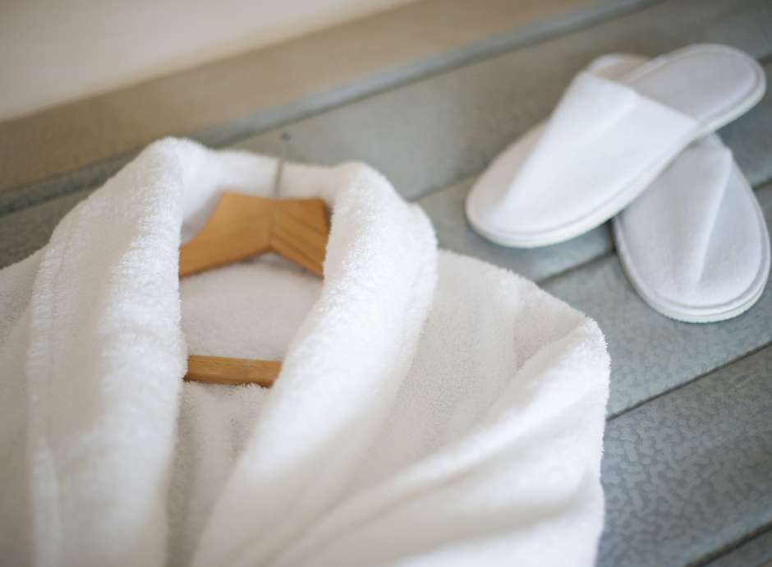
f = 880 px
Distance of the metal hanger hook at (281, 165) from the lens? 651 millimeters
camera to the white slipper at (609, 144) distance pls 681 millimeters
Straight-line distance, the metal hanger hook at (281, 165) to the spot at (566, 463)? 304 millimeters
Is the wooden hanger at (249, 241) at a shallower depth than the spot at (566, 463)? no
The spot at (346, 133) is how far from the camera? 739 millimeters
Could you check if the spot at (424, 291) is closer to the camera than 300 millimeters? no
